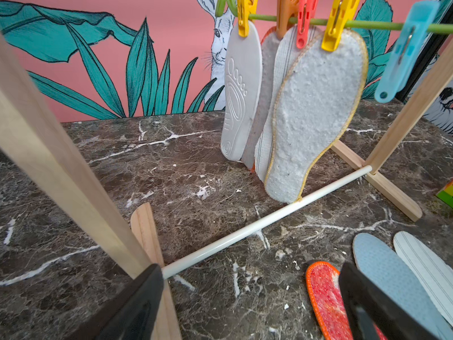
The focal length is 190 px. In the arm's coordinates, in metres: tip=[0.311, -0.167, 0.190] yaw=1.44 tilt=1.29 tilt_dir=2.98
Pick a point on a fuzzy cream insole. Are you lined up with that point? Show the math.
Fuzzy cream insole: at (318, 96)
Where the gripper would land if lowered vertically: (231, 333)
Error right in the image ≈ 0.066 m
Error up in the image ≈ 0.144 m
Image right, in the arm's axes = (cos(yaw), sin(yaw)) = (cos(1.44), sin(1.44)) = (0.130, 0.991)
Image up, in the arm's axes = (-sin(yaw), cos(yaw)) = (-0.991, 0.130)
Move = error right × image right + error up × image up = 0.066 × (0.130, 0.991) + 0.144 × (-0.991, 0.130) = (-0.134, 0.084) m
Goal = tip + move = (0.311, -0.167) + (-0.134, 0.084) = (0.177, -0.083) m
Length of the move = √((-0.134)² + 0.084²) = 0.158 m
Lined up (within 0.02 m)? 0.158 ≥ 0.02, so no
